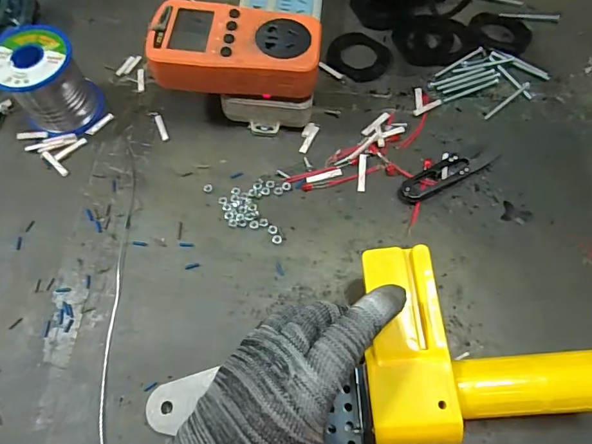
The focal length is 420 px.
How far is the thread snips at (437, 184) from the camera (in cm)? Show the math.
Endpoints: (405, 203), (496, 157)
Real size ≈ 8.3 cm
Size in the image = √((496 - 405)² + (203 - 157)²) = 102 px
Distance = focal length × real size / size in the image = 420 × 8.3 / 102 = 34.2 cm
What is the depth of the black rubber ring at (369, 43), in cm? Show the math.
Endpoints: (332, 41), (385, 72)
Real size ≈ 5.9 cm
Size in the image = √((385 - 332)² + (72 - 41)²) = 61 px
Distance = focal length × real size / size in the image = 420 × 5.9 / 61 = 40.6 cm
